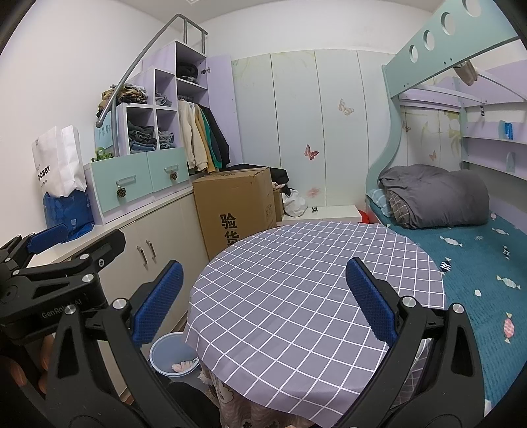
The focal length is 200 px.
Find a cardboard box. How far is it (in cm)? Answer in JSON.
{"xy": [279, 202], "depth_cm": 158.5}
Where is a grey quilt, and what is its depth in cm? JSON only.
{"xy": [436, 207], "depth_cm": 91.9}
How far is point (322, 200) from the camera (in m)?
1.798
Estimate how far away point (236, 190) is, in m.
1.173
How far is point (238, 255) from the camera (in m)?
0.530
